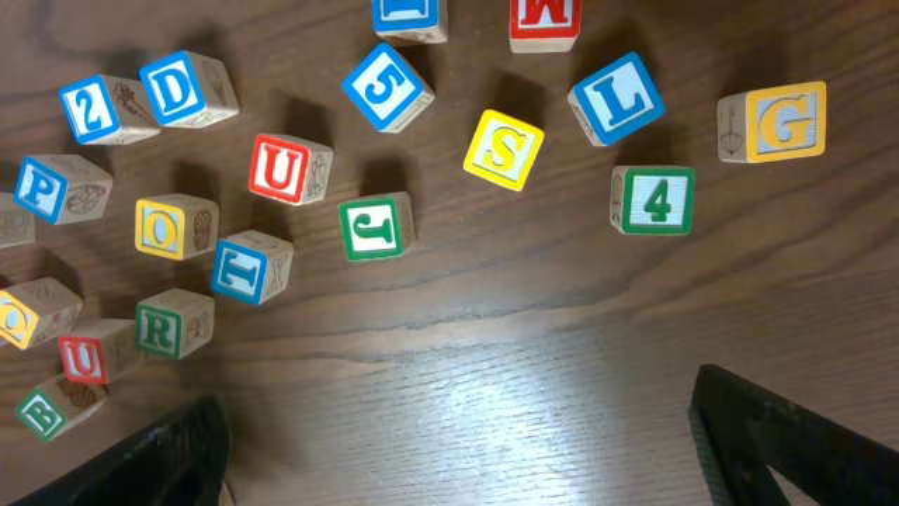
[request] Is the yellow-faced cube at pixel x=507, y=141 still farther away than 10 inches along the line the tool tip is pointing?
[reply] no
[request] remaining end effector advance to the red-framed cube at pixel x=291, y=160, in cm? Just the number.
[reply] 15
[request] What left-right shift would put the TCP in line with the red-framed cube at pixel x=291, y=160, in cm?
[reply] left 8
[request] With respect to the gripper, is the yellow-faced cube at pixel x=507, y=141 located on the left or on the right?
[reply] right
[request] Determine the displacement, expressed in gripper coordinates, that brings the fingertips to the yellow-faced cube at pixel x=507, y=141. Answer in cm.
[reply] right 3, up 3, forward 14
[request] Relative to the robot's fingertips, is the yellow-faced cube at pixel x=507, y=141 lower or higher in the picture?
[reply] higher
